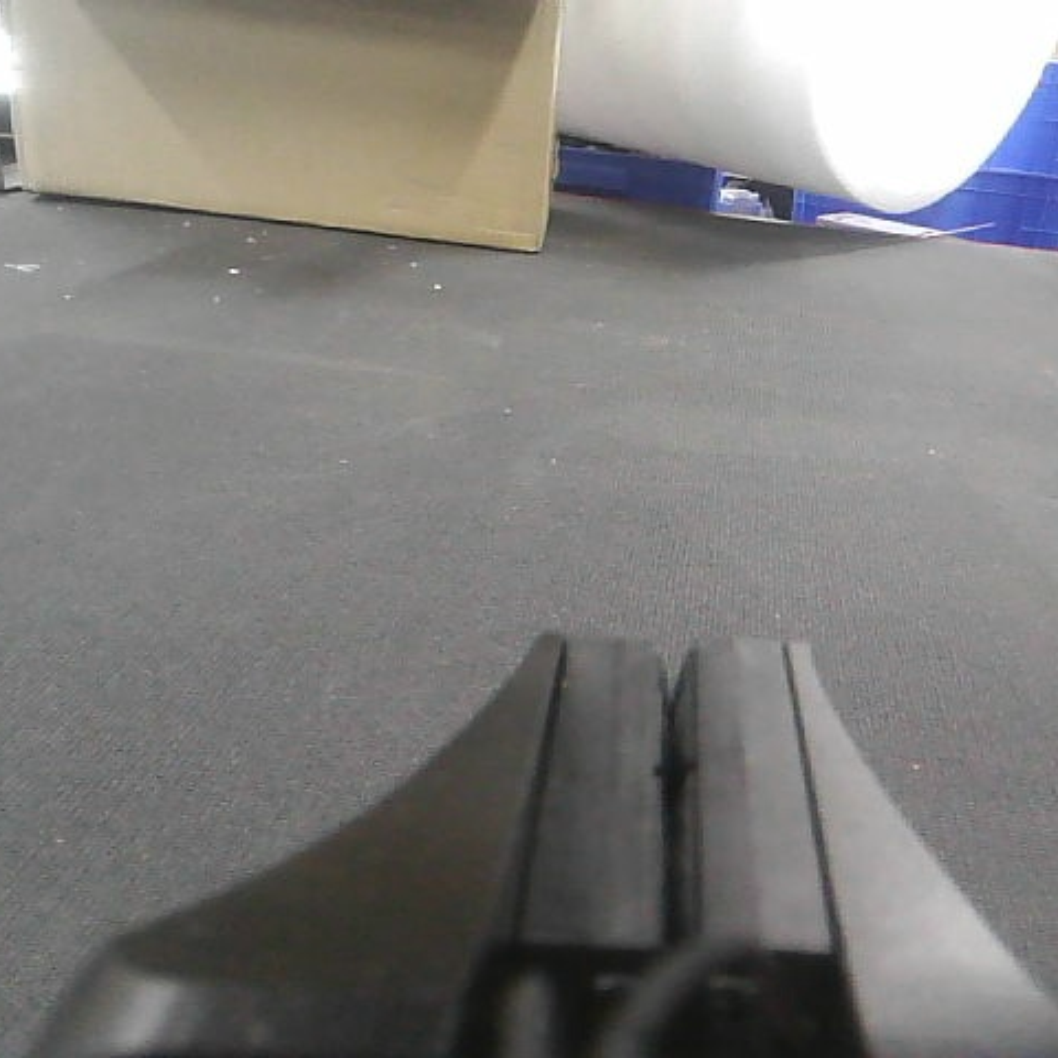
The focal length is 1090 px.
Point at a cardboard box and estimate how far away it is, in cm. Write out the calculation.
Location: (378, 115)
Opposite edges: (16, 125), (554, 125)
Span in the image = 554 − 16 = 538 px
True span ≈ 44.2 cm
Depth = focal length × true span / span in the image = 1090 × 44.2 / 538 = 89.6 cm
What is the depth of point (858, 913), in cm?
7.2
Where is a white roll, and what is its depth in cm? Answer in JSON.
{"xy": [867, 100], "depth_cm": 105.0}
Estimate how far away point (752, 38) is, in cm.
100.4
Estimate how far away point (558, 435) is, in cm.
57.4
